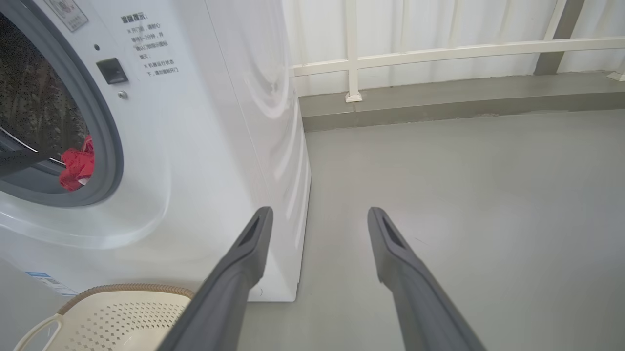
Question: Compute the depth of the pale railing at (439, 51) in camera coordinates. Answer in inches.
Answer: 37.3

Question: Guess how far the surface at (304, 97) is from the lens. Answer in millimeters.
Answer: 1177

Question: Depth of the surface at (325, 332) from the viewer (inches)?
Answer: 17.3

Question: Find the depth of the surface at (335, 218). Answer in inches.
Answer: 25.8

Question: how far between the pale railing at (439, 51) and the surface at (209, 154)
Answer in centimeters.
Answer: 108.1

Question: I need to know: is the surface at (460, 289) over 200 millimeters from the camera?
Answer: yes

